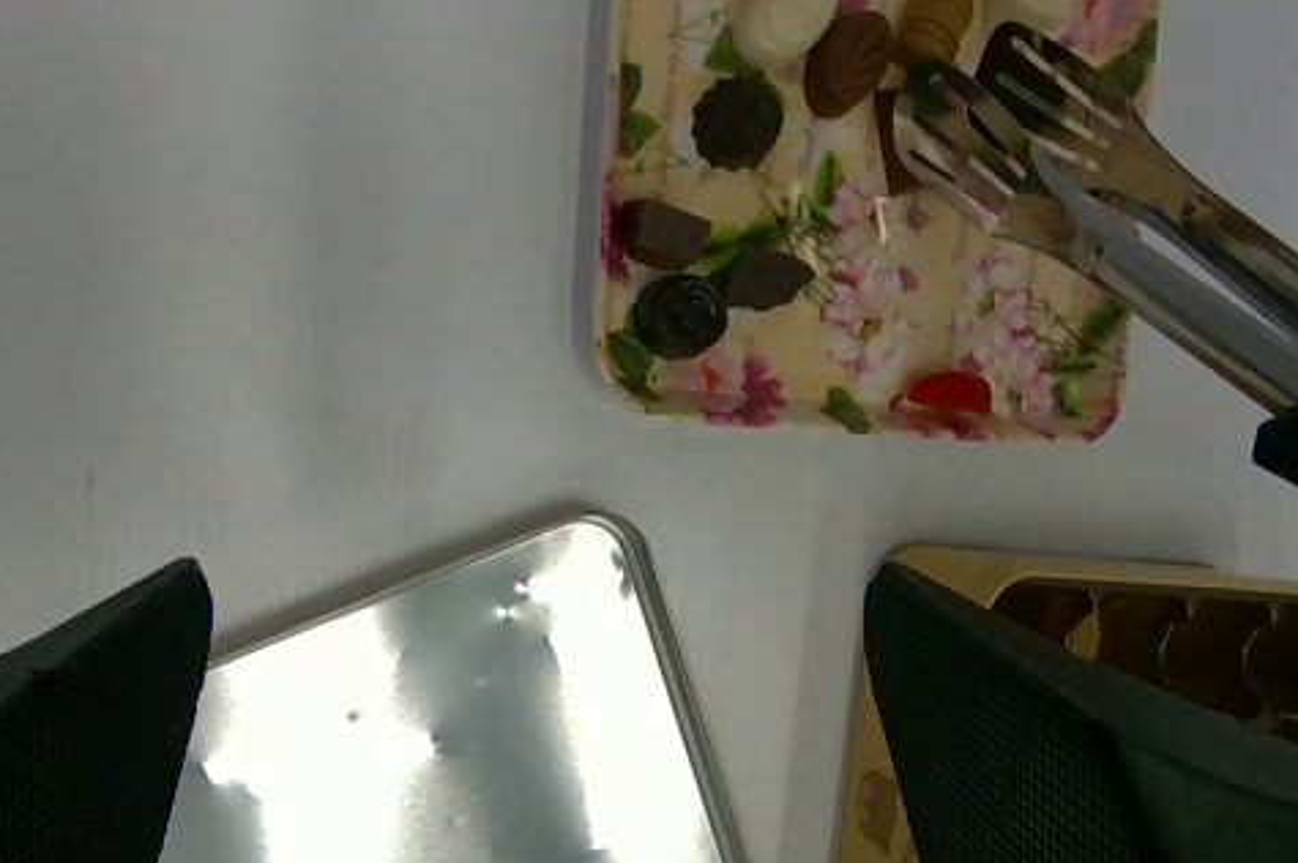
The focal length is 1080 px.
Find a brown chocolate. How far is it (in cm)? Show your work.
Location: (853, 58)
Edge pixels: (812, 113), (881, 18)
Size in the image = √((881 - 812)² + (113 - 18)²) = 117 px
True size ≈ 3.6 cm
Distance from the camera = focal length × true size / size in the image = 1080 × 3.6 / 117 = 33.2 cm
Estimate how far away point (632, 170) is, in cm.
33.8
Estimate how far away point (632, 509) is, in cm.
34.9
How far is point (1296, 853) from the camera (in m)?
0.064
